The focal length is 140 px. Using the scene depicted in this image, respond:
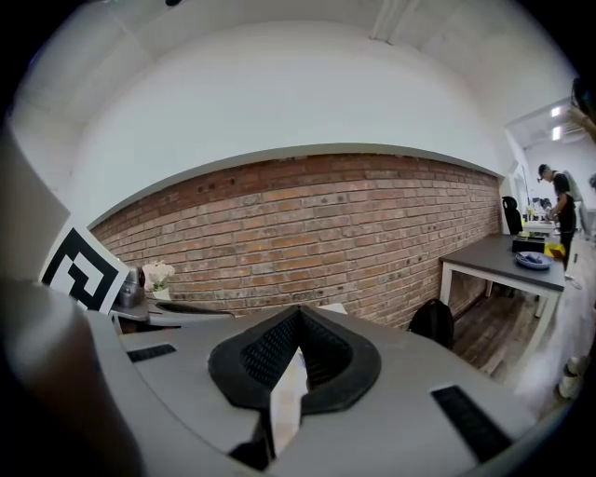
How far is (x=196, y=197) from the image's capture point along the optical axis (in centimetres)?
65.9

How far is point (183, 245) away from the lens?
668 millimetres

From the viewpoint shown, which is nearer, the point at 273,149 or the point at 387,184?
the point at 273,149

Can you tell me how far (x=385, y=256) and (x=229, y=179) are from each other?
94.4 cm

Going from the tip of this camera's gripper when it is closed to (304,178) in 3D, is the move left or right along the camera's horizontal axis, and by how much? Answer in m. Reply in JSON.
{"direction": "right", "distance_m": 0.035}

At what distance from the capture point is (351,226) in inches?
27.70

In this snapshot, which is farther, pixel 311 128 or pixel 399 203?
pixel 399 203

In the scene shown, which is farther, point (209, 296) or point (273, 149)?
point (209, 296)

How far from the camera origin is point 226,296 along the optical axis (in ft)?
2.274

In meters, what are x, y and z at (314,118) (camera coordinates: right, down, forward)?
(0.068, -0.538, 0.527)

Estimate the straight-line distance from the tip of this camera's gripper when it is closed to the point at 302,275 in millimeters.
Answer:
615

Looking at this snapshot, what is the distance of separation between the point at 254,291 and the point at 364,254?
24.21 inches

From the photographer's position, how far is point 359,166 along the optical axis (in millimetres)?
688

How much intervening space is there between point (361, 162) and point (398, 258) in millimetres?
587

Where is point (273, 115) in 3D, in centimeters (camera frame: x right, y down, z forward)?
(-11.8, -55.5, 51.7)

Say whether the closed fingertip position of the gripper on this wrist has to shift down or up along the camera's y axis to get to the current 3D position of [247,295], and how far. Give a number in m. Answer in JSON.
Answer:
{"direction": "down", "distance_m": 0.260}

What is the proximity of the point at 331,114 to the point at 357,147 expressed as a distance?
203mm

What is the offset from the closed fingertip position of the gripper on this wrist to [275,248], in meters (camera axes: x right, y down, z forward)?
(-0.113, 0.002, 0.585)

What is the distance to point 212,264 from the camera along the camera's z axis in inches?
26.81

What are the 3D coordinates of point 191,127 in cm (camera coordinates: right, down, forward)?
(-54.3, -55.4, 49.5)

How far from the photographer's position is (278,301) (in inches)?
27.84

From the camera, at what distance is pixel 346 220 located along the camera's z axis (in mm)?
701

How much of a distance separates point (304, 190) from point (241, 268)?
510 mm

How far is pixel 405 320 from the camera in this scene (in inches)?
29.87

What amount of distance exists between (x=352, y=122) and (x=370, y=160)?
0.239 metres
